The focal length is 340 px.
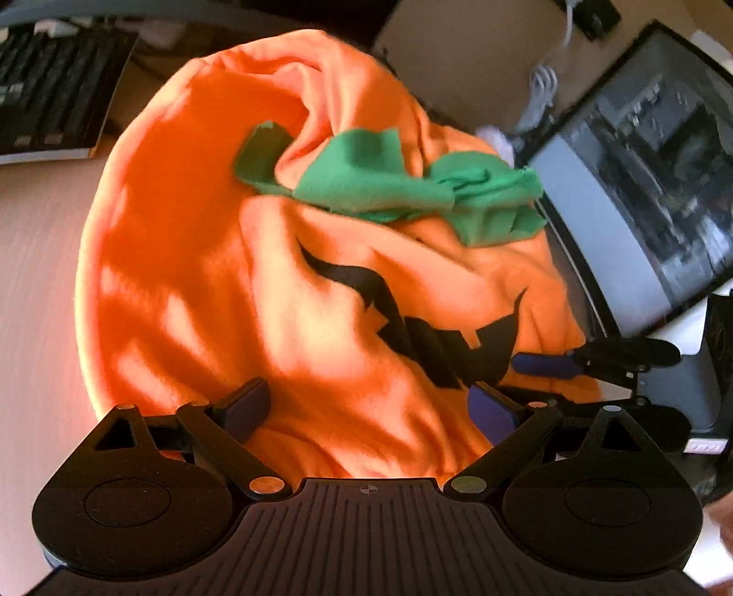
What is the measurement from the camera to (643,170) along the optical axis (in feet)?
1.062

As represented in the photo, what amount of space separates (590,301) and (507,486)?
433mm

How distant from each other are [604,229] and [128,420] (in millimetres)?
517

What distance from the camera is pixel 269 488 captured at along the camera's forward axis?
0.202 feet

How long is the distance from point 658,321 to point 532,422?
374mm

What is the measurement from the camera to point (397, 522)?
0.053 metres

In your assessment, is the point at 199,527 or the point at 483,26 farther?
the point at 483,26

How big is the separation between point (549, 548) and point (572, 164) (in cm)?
54.3

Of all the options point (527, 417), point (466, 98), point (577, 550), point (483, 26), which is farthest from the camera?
point (466, 98)

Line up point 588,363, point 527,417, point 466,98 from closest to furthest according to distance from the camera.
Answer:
point 527,417 < point 588,363 < point 466,98

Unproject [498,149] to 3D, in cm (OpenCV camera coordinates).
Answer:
(20.0, -25.1, 46.4)

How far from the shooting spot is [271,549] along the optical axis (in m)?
0.044

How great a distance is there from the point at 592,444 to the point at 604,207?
17.75 inches

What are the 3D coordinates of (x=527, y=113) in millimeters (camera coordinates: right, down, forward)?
(274, -342, 476)

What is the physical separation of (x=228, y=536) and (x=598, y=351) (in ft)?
0.838

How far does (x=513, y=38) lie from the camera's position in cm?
35.3

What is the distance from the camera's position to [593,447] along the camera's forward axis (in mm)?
66

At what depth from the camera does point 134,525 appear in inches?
1.67

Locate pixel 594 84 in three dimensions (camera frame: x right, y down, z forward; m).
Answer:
(0.349, -0.351, 0.356)

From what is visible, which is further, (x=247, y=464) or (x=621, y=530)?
(x=247, y=464)

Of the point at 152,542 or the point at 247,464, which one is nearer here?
the point at 152,542

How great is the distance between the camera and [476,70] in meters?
0.407

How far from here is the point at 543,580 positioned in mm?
35
